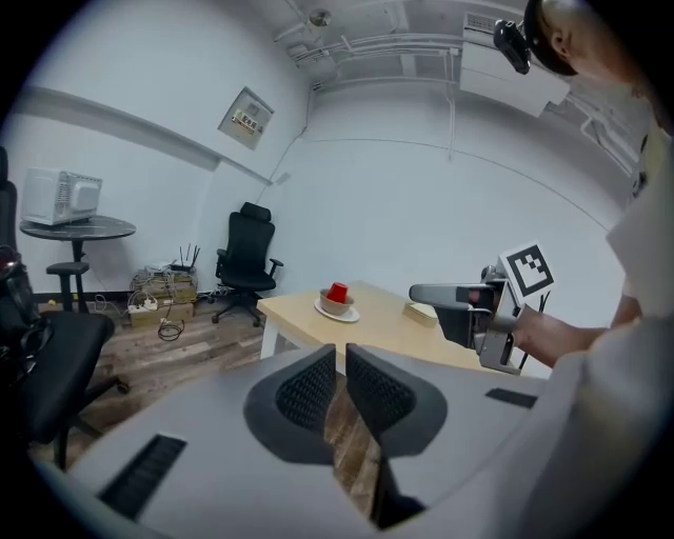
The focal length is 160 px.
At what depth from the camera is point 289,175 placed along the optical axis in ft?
5.737

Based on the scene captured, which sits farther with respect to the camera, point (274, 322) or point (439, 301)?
point (274, 322)

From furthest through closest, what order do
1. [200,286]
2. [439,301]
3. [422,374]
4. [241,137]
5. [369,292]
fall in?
[200,286], [241,137], [369,292], [439,301], [422,374]

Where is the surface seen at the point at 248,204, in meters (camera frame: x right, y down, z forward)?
(-1.014, -0.683, 1.530)

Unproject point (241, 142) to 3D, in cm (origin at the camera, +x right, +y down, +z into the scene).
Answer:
(-100.8, -127.0, 121.4)

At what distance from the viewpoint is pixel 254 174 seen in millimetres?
1514

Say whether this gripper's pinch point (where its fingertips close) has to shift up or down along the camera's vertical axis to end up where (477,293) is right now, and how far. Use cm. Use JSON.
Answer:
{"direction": "up", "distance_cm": 2.1}

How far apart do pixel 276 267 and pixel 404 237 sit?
4.589ft

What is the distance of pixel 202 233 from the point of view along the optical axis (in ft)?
4.175

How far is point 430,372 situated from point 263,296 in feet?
6.715

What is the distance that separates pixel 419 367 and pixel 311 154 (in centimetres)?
214.7

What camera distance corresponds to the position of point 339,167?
1.501 metres

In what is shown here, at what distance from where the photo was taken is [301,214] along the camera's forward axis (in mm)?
1650

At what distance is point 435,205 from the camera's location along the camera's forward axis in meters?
1.155

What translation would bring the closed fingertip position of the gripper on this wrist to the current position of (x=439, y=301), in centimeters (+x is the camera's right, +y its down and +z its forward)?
(11.8, -0.9, 7.1)

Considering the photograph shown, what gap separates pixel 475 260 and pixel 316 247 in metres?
1.410

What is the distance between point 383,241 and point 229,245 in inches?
59.93

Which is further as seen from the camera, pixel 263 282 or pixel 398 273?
pixel 263 282

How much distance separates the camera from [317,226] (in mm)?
1569

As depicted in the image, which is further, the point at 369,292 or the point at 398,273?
the point at 398,273

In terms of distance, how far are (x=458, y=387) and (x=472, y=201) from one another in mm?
1547

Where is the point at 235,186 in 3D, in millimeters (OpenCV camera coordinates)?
(-1117, -853, 1400)

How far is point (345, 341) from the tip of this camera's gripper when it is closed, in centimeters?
27.0

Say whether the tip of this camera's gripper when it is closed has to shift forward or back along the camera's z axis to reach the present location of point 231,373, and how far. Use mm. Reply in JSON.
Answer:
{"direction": "back", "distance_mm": 47}

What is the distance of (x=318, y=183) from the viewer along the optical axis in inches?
62.50

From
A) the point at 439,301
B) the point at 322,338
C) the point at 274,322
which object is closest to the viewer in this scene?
the point at 439,301

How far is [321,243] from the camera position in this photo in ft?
5.063
